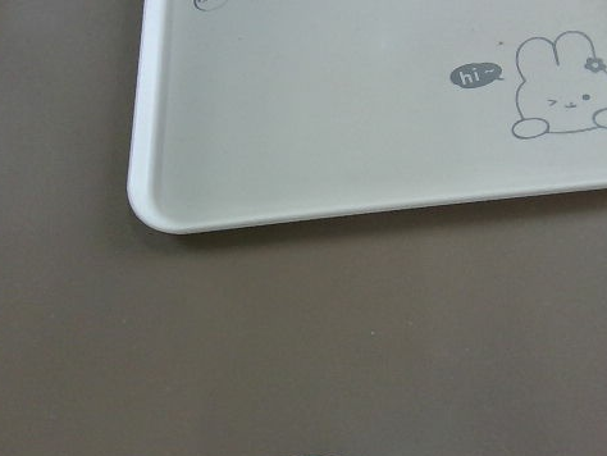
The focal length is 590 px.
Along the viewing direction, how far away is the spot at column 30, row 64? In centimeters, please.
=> 41.1 centimeters
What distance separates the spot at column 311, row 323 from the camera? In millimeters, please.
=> 306 millimeters
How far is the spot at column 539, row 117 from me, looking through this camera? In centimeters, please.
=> 31.1 centimeters
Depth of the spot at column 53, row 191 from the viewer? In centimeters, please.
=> 37.1 centimeters
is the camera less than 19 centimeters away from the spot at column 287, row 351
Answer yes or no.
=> no
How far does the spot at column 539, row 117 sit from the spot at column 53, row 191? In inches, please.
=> 11.4 inches
